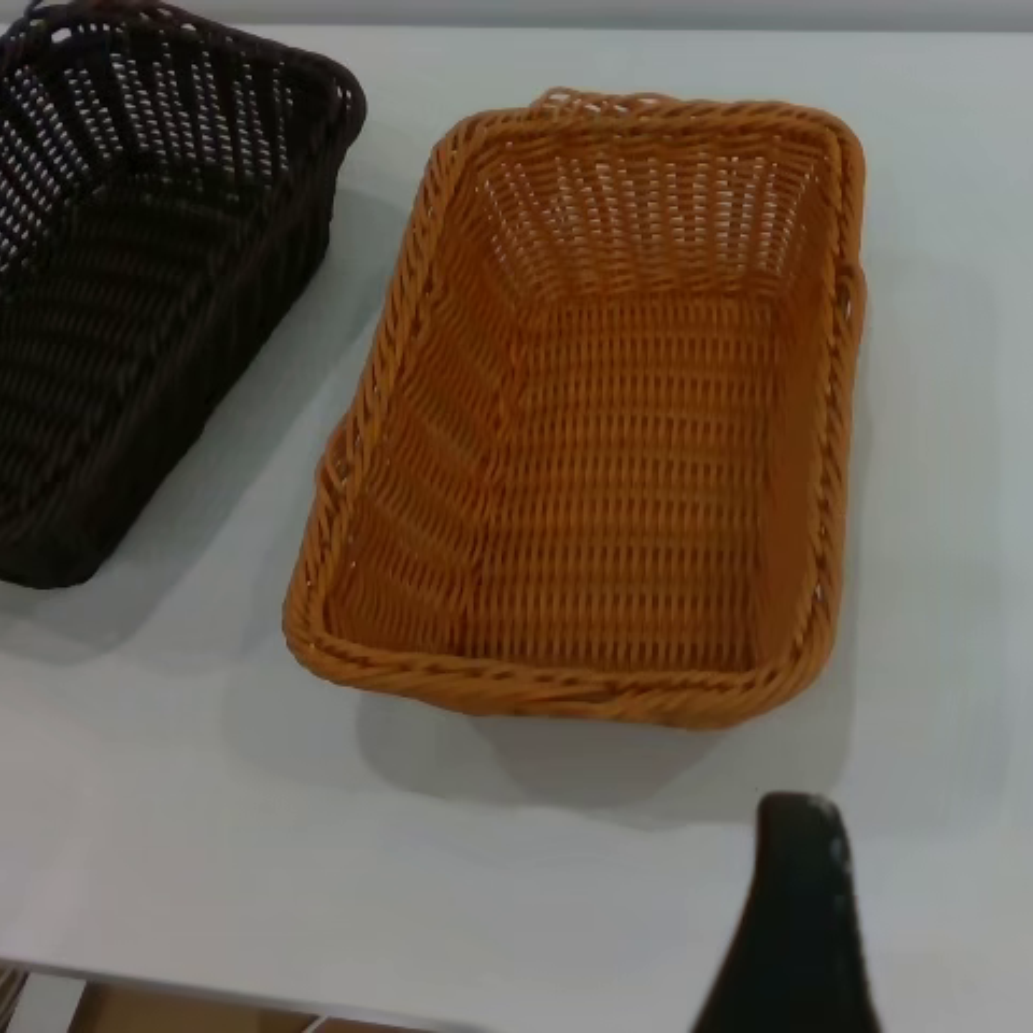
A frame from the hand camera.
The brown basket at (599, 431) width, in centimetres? 18.8 cm
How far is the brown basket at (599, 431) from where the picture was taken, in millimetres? 571 mm
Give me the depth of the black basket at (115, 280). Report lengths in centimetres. 65.1 cm
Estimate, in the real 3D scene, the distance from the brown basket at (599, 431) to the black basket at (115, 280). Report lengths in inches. 10.5 in
